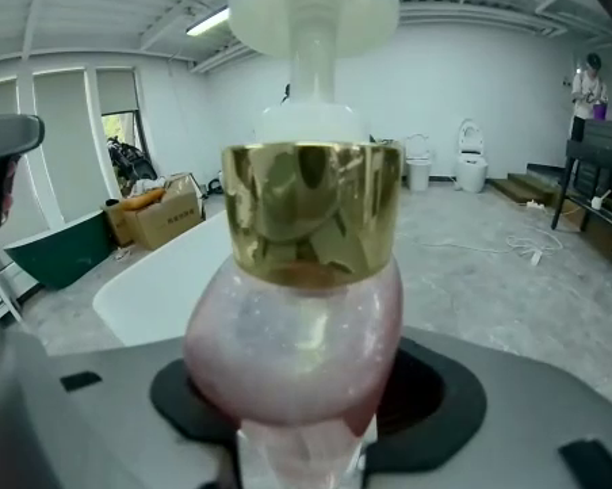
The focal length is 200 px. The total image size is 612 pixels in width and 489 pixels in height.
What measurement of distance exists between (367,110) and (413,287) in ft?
8.758

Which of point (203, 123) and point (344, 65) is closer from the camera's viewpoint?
point (344, 65)

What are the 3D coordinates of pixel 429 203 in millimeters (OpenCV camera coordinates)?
(1380, -437, 2020)

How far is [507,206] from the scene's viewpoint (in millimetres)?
1667

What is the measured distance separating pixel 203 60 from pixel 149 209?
126.33 inches

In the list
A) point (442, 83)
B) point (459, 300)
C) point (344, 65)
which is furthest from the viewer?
point (344, 65)

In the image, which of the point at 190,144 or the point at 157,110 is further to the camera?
the point at 190,144

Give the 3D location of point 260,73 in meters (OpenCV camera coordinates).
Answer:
(-0.821, -2.877, 2.786)

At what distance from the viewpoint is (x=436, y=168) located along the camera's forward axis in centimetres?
256.8

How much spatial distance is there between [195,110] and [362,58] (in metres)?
3.019

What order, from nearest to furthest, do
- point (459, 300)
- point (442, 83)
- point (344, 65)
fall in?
point (459, 300)
point (442, 83)
point (344, 65)

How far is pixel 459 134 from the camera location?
2162 mm

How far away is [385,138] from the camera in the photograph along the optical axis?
2.655 m

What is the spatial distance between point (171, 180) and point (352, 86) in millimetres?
2749

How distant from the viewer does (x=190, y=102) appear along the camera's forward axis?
296.5 cm

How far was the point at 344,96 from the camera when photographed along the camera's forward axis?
255.8cm

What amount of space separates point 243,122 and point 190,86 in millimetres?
1241

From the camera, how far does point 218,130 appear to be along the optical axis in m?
3.641

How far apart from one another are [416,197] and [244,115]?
10.685ft

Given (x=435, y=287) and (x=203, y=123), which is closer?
(x=435, y=287)

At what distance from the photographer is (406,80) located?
2120 millimetres

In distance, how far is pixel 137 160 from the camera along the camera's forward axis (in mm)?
2380

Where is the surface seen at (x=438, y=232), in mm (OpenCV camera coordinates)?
(1099, -87, 1513)
